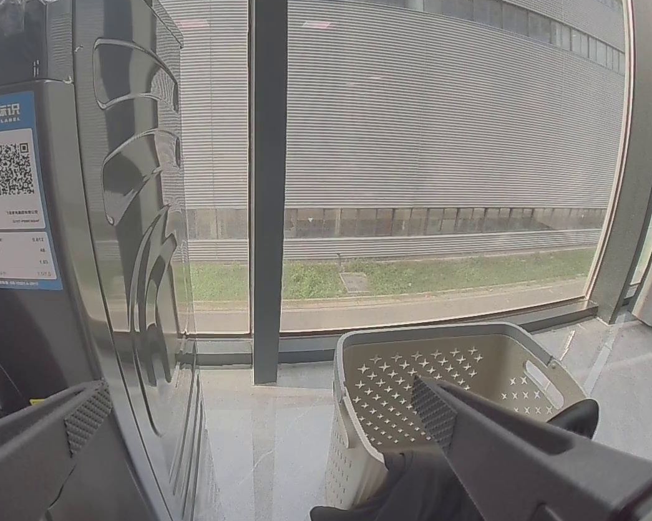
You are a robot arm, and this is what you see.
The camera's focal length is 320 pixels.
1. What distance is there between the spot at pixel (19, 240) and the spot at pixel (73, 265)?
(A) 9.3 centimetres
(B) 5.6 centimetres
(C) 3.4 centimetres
(C) 3.4 centimetres
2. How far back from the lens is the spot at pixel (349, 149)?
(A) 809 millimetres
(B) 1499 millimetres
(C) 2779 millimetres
(A) 809 millimetres
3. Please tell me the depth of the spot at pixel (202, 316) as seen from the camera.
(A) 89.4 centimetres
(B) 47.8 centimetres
(A) 89.4 centimetres
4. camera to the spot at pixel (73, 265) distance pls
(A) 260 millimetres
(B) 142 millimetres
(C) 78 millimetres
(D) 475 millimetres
(B) 142 millimetres
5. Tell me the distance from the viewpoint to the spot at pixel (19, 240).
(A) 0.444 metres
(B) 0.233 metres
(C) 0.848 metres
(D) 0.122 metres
(D) 0.122 metres
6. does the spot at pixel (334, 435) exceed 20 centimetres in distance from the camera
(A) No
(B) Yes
(B) Yes
